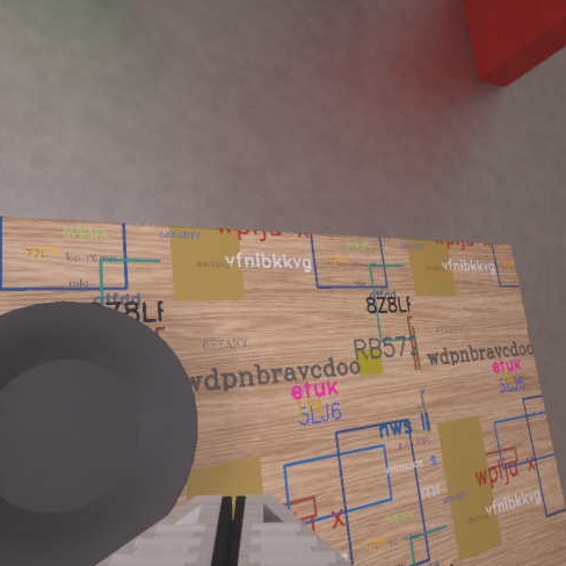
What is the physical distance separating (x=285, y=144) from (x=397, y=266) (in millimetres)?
1030

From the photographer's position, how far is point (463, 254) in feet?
1.74

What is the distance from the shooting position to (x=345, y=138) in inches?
60.62

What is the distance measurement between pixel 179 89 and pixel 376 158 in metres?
0.68

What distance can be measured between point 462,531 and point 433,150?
1530mm

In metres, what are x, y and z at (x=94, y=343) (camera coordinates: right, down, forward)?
(-0.131, 0.042, 0.319)

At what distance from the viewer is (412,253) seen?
494mm

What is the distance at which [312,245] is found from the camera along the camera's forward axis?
43.6 centimetres

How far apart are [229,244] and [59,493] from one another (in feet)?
0.72

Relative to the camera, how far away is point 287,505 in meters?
0.37

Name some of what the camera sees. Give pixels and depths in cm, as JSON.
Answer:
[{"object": "plate", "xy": [62, 441], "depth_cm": 30.2}]

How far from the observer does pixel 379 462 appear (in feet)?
1.36

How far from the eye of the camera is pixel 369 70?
1.67m

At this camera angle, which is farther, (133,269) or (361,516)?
(361,516)

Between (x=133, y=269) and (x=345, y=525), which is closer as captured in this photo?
(x=133, y=269)

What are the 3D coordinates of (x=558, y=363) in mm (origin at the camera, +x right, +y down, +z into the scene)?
(1051, 307, 1785)

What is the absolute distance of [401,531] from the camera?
1.344ft
